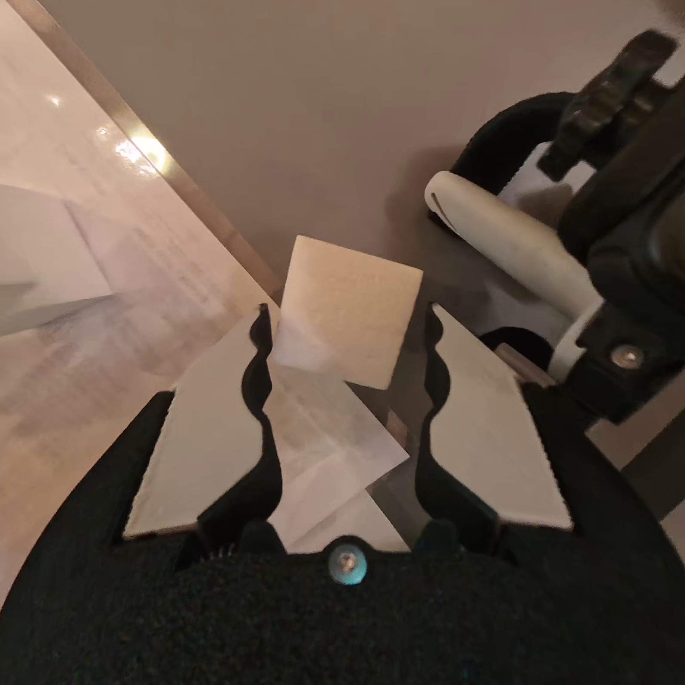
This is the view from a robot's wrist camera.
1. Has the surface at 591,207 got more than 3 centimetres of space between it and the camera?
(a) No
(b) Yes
(b)
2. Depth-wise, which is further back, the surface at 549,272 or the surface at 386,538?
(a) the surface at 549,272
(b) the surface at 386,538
(b)
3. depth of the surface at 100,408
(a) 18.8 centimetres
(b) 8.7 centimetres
(a)
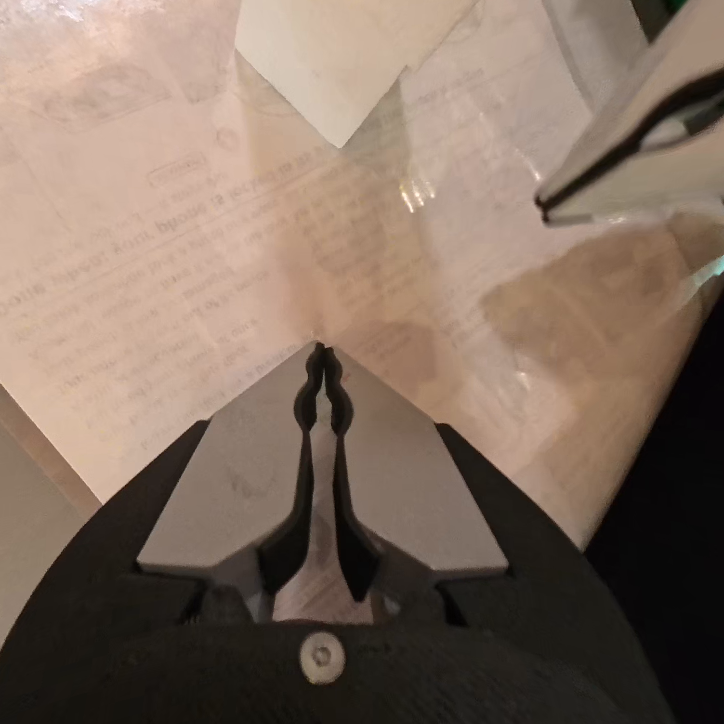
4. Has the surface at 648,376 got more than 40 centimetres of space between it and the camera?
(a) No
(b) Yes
(a)
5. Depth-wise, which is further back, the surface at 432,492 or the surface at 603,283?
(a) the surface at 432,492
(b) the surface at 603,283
(b)
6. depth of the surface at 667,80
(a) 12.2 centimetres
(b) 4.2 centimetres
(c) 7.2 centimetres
(a)
